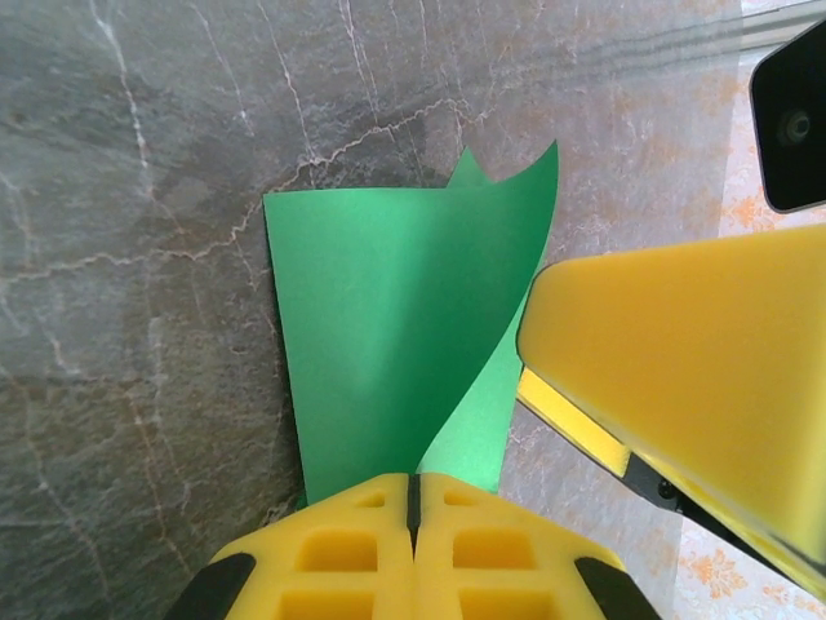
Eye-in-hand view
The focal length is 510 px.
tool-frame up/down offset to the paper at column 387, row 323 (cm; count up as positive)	2.6
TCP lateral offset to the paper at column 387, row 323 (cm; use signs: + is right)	-0.5
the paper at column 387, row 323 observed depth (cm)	10.1
